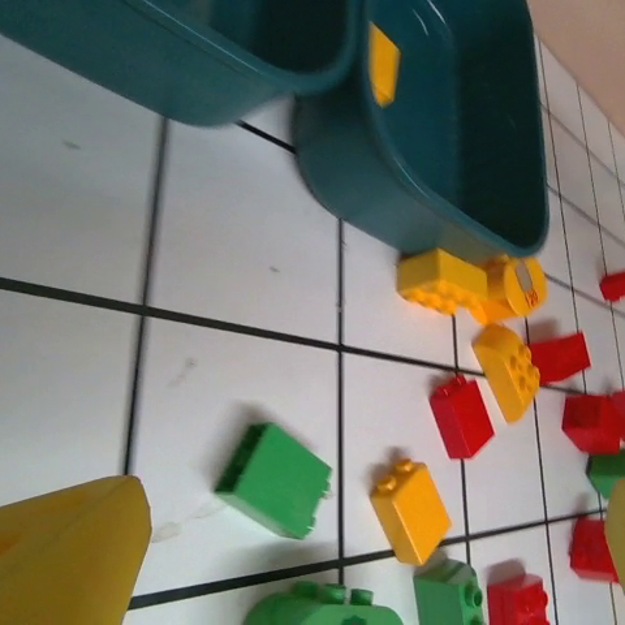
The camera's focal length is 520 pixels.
toward the red brick located at (460, 417), the camera-relative depth direction for the green brick located at (276, 479): farther
Horizontal move in the image needed to bring the orange-yellow brick located at (409, 508) to the green brick located at (276, 479): left.
Horizontally in the image, the green brick located at (276, 479) is, relative to the red brick located at (460, 417), to the left.
